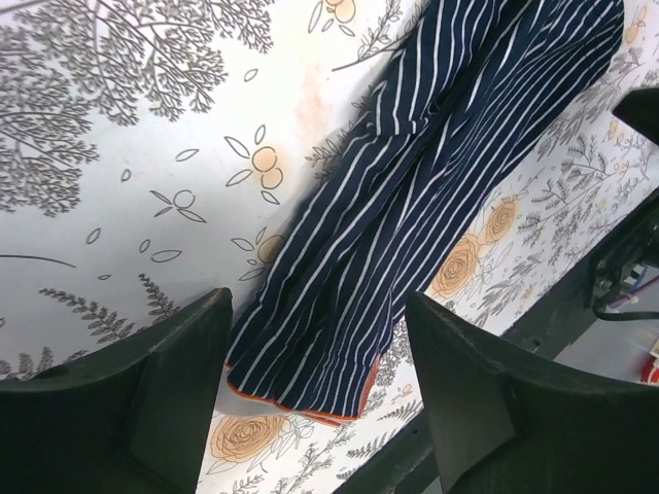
> The surface at x=236, y=141 or the surface at x=256, y=427: which one is nearer the camera?
a. the surface at x=236, y=141 b. the surface at x=256, y=427
a
> Tell me the distance between the camera and the surface at x=106, y=310.
a. 2 in b. 5 in
b
> For this image, is the surface at x=92, y=311 less than 10 in away from the camera?
a. Yes b. No
a
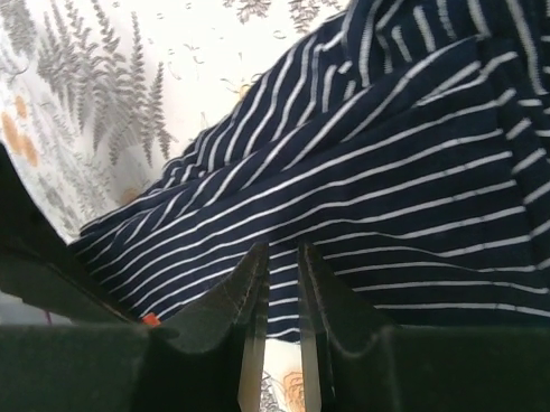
> The surface at x=403, y=178 or the surface at x=203, y=226: which one is nearer the camera?
a. the surface at x=203, y=226 b. the surface at x=403, y=178
b
> Tell me the distance between the camera and the surface at x=251, y=170.
a. 51 in b. 24 in c. 6 in d. 12 in
c
> For this image, is the surface at x=184, y=83 less than 4 in away from the camera?
a. Yes b. No
b
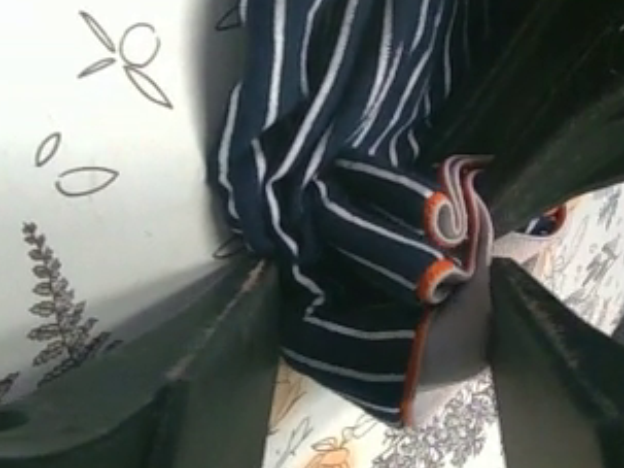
> The surface at x=462, y=392 or the surface at x=287, y=293: which one is nearer the camera?
a. the surface at x=462, y=392 b. the surface at x=287, y=293
b
> Tell me the distance between the camera and the surface at x=472, y=44.
a. 3 in b. 6 in
b
> For this image, is the surface at x=42, y=365 less than 10 in away from the camera?
a. Yes b. No
a
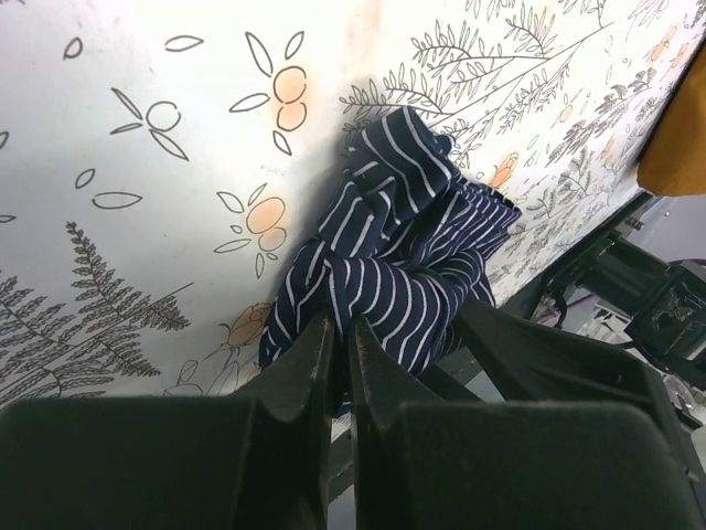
> The surface at x=643, y=357 or the surface at x=204, y=161: which one is nearer the camera?
a. the surface at x=204, y=161 b. the surface at x=643, y=357
a
> Tell me the distance between the camera and the surface at x=639, y=219.
a. 20 in b. 10 in
a
> For this image, is the surface at x=45, y=181 less than 8 in away from the camera?
a. Yes b. No
a
